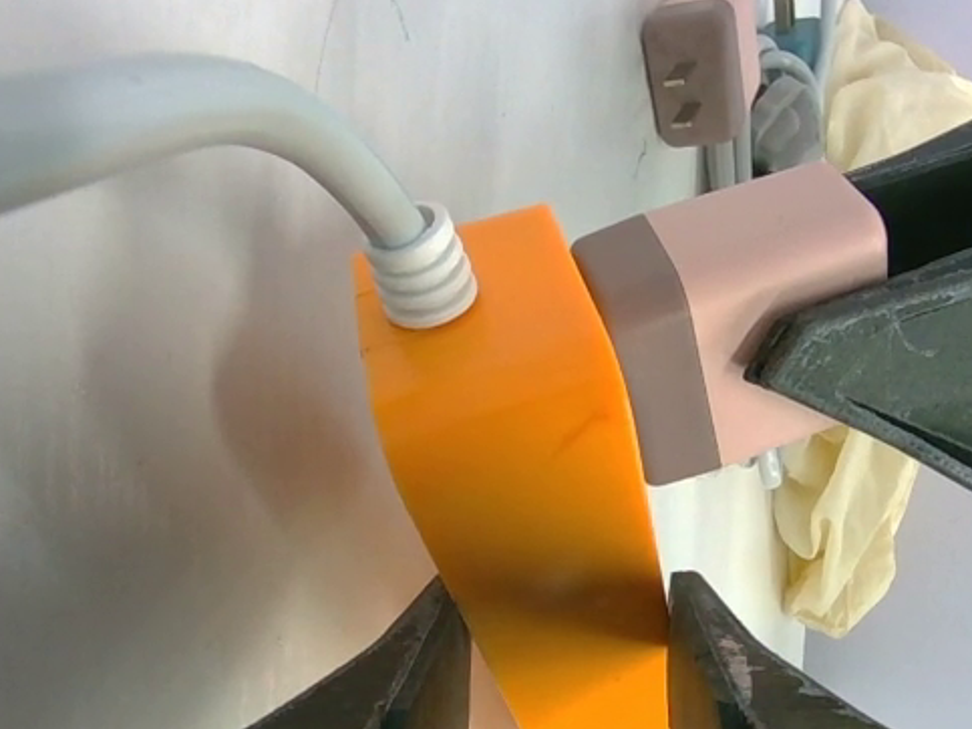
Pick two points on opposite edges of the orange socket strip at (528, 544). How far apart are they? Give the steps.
Physical size ≈ 2.9 cm
Edges: (440, 573), (647, 507)
Apparent size = √((647 - 440)² + (573 - 507)²) = 217 px
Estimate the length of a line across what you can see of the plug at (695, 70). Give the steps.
Physical size ≈ 3.6 cm
Edges: (647, 74), (755, 66)
Apparent size = √((755 - 647)² + (74 - 66)²) = 108 px
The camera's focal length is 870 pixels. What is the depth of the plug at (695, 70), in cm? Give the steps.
Distance from the camera = focal length · physical size / apparent size = 870 · 3.6 / 108 = 29.0 cm
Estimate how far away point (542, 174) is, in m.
0.217
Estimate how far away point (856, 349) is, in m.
0.129
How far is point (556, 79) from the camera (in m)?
0.220
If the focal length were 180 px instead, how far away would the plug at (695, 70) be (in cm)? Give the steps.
Distance from the camera = focal length · physical size / apparent size = 180 · 3.6 / 108 = 6.0 cm
